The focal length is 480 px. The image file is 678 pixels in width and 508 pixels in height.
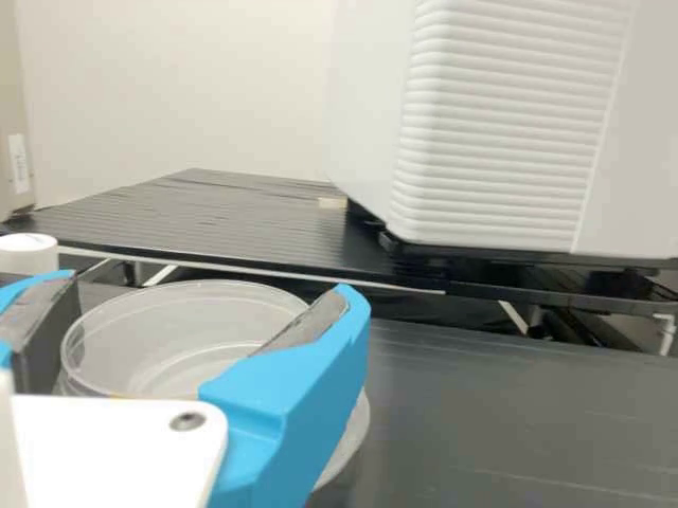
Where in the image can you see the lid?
[181, 318]

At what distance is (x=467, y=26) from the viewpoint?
286 millimetres

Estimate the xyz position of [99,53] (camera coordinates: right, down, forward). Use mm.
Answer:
(-553, -462, 1109)

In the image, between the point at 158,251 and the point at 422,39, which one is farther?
the point at 158,251

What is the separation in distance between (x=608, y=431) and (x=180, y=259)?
32.8 centimetres

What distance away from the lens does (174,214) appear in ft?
1.84

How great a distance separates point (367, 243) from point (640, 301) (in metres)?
0.25

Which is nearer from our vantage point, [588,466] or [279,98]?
[588,466]

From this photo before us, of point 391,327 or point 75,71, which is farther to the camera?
point 75,71

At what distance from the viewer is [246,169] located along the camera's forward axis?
114.6 cm

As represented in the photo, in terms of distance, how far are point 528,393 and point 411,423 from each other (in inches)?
2.65

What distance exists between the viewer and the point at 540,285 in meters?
0.41

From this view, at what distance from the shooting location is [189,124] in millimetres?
1128

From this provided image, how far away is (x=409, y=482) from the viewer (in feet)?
0.54

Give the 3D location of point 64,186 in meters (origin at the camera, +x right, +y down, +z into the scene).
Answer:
(-0.699, -0.170, 1.224)

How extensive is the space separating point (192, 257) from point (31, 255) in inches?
4.51

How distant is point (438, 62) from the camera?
0.955ft

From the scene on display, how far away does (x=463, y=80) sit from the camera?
0.969ft
